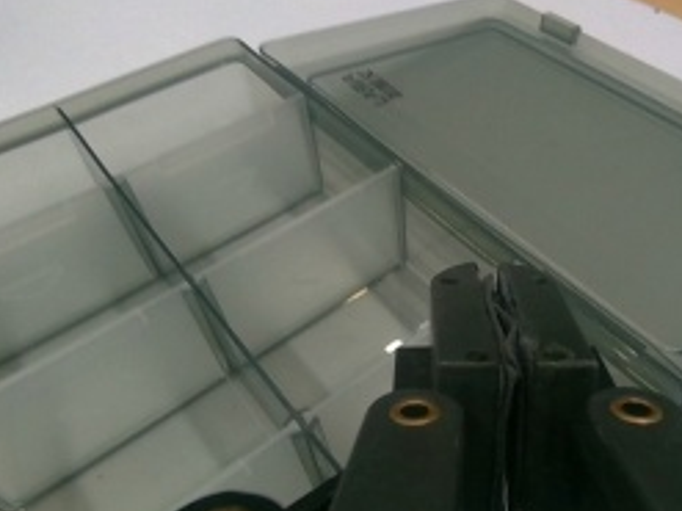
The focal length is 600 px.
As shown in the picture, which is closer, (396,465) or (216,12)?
(396,465)

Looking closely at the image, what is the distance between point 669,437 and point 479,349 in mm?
26

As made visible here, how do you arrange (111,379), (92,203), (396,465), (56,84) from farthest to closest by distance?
(56,84), (92,203), (111,379), (396,465)

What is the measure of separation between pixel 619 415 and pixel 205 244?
0.167 metres

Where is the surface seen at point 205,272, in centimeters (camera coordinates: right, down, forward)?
(-3.2, 0.4, 15.1)

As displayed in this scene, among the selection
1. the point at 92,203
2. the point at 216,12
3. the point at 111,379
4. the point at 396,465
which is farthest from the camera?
the point at 216,12

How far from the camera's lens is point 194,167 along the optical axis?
0.191m

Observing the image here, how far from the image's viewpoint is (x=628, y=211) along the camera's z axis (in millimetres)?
202

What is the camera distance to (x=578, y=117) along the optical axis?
0.240 m

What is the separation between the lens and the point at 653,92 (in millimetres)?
247

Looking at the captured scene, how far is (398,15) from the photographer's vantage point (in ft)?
1.030

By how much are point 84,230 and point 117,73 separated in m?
0.146

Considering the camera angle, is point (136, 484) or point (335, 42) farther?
point (335, 42)

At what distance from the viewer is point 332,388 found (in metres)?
0.172

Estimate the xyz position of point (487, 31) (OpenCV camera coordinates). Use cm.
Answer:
(7.2, -11.0, 29.1)

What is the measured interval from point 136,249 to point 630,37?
243mm

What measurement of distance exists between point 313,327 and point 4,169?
10.9cm

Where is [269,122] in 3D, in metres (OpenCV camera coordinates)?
(-0.022, -0.042, 0.196)

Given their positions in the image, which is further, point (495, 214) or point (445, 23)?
point (445, 23)

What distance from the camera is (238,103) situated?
0.237m

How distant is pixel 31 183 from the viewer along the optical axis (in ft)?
0.699

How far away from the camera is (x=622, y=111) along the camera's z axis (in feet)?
0.784

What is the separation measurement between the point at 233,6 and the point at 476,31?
0.432ft
